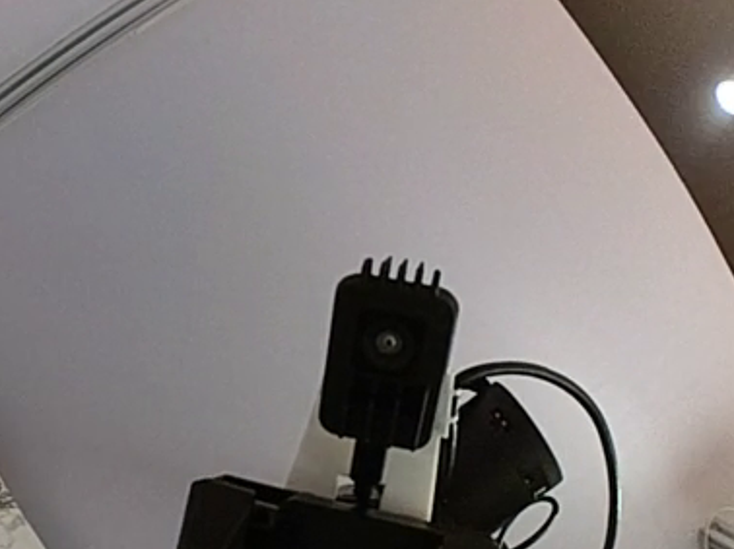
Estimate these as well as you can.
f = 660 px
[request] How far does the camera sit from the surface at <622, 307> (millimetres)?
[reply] The camera sees the surface at <622, 307> at a depth of 785 mm.
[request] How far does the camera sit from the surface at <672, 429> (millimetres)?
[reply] The camera sees the surface at <672, 429> at a depth of 774 mm.
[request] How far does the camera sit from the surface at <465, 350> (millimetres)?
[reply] The camera sees the surface at <465, 350> at a depth of 766 mm.
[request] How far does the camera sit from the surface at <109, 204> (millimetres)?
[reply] The camera sees the surface at <109, 204> at a depth of 756 mm.
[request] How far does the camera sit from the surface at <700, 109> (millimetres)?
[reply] The camera sees the surface at <700, 109> at a depth of 2062 mm.
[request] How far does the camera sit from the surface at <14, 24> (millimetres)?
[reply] The camera sees the surface at <14, 24> at a depth of 651 mm.
